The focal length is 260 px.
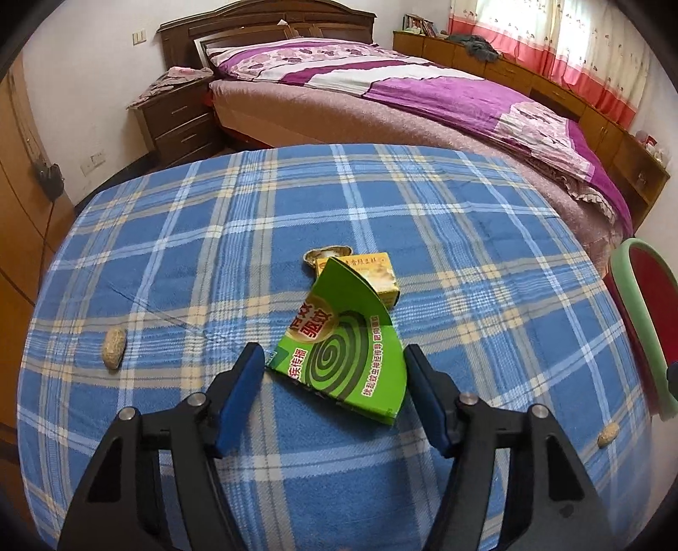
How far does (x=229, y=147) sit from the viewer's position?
1.35 metres

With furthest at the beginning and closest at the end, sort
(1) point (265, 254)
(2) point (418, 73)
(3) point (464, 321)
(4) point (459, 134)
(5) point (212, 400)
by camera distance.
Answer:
(2) point (418, 73) → (4) point (459, 134) → (1) point (265, 254) → (3) point (464, 321) → (5) point (212, 400)

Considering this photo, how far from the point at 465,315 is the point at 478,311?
1.1 cm

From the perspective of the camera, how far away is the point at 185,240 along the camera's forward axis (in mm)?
167

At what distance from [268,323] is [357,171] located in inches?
6.37

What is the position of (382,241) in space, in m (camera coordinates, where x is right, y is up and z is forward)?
(0.031, 0.026, 0.171)

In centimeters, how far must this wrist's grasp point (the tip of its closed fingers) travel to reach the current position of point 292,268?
5.5

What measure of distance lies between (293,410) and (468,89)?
1.34m

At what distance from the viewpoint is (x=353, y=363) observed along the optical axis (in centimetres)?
11.1

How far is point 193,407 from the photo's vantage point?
0.07 m

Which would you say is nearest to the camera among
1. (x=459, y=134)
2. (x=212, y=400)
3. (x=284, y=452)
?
(x=212, y=400)

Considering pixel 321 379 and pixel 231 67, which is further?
pixel 231 67

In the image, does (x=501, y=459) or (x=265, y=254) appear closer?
(x=501, y=459)

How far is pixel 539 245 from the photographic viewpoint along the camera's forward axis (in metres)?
0.18

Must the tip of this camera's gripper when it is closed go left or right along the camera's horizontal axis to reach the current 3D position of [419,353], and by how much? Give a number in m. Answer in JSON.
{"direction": "right", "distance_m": 0.036}

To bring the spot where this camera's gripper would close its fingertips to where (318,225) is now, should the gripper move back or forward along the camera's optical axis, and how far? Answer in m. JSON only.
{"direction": "forward", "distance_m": 0.047}

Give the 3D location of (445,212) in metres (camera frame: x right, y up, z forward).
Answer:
(0.089, 0.055, 0.194)

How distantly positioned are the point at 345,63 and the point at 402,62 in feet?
1.70

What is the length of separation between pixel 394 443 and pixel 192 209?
0.22 m

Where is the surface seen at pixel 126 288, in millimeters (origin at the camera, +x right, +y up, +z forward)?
(-149, -6, 141)

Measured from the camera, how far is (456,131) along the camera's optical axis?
561mm

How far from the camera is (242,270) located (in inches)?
6.03

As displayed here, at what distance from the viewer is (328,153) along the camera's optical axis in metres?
0.24

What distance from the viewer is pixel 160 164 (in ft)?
3.71

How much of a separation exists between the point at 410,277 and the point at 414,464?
105 millimetres

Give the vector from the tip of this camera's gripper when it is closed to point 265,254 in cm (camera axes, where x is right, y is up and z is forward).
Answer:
(-4.5, 5.1, 3.0)
